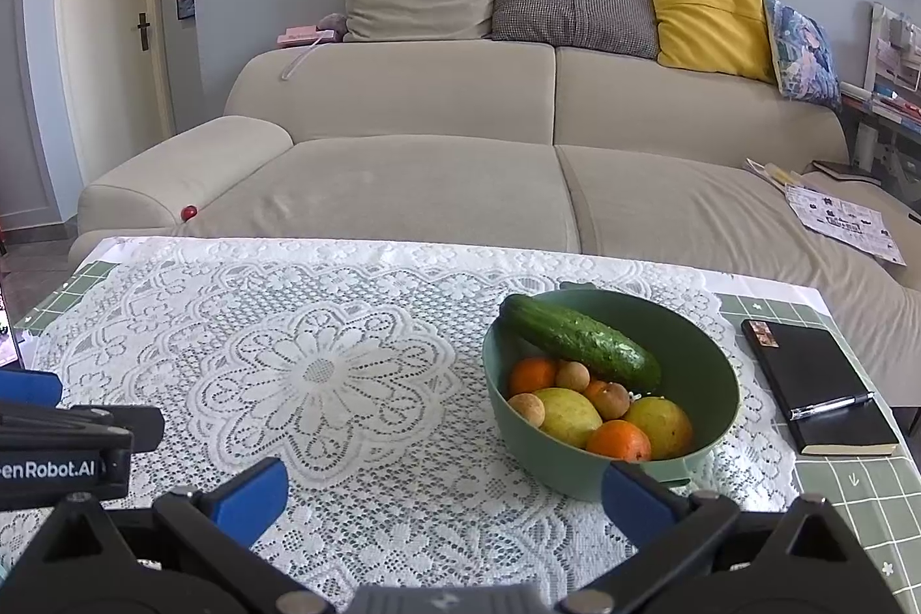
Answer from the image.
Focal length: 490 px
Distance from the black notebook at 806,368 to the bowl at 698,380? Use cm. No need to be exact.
20

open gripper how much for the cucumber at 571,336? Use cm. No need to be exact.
4

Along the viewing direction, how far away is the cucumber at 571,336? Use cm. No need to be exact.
37

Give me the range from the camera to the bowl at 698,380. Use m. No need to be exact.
0.37

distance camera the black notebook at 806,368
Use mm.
440

